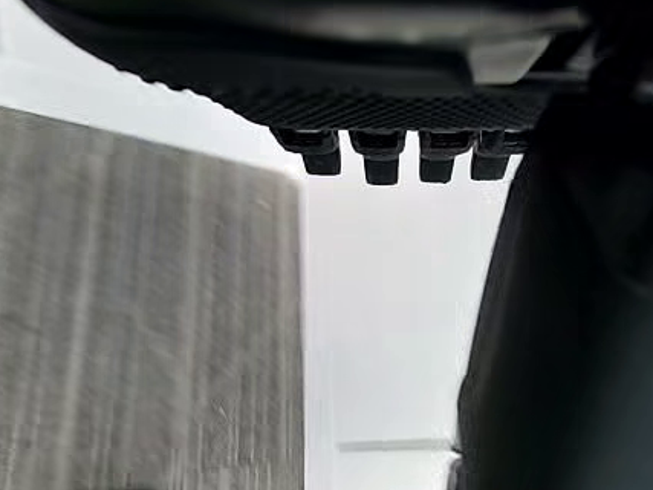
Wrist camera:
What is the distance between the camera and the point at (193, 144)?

29.7 inches.

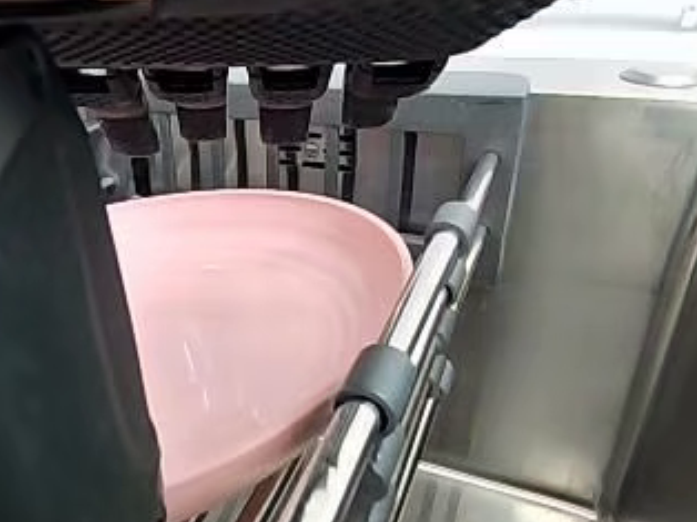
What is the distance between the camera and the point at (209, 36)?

3.2 inches.

